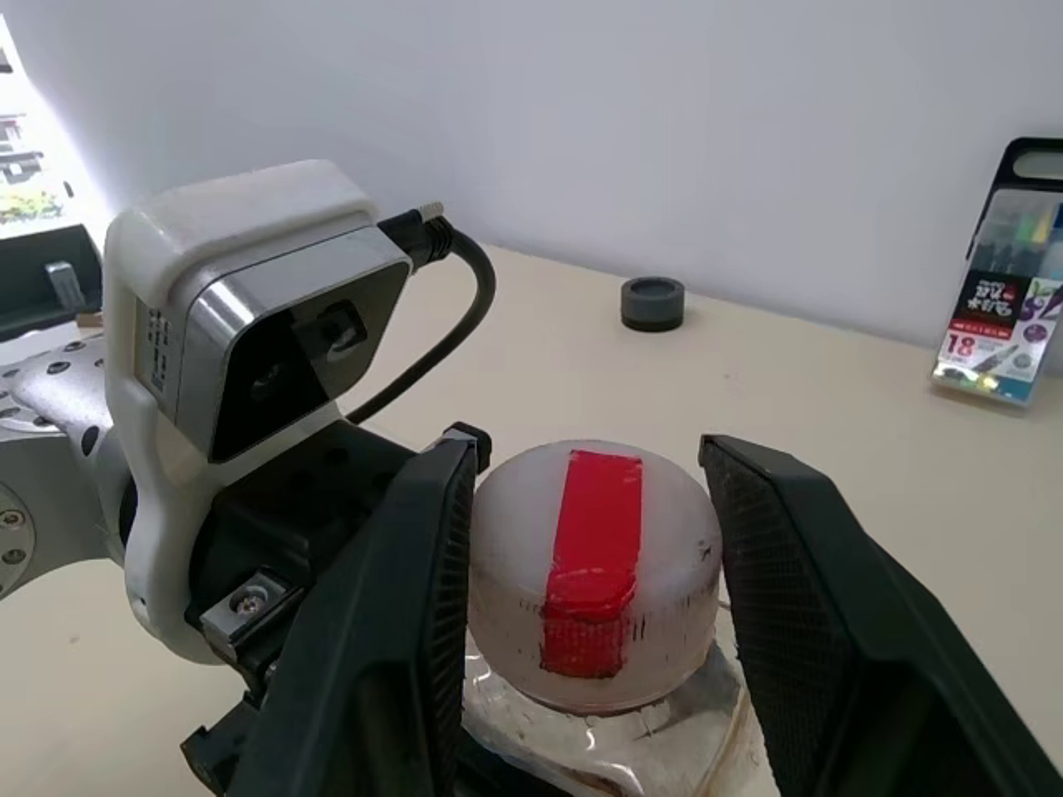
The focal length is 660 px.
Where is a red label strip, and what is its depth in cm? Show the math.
Pixel: (600, 522)
Edge pixels: (579, 675), (608, 455)
Span in the image = √((608 - 579)² + (675 - 455)²) = 222 px
Real span ≈ 3.1 cm
Distance from the camera = focal length × real span / span in the image = 660 × 3.1 / 222 = 9.2 cm
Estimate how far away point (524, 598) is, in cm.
8.2
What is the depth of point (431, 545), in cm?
6.9
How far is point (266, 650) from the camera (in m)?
0.134
